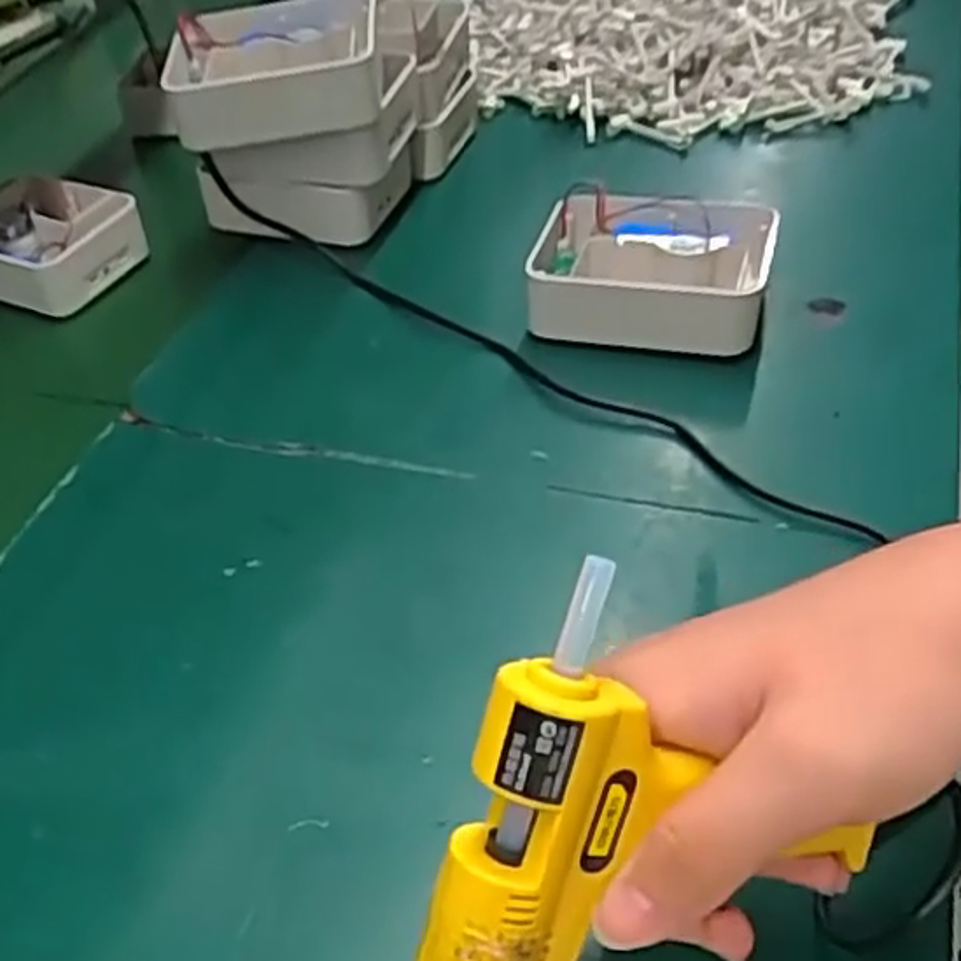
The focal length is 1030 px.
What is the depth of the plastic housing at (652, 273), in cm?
58.6
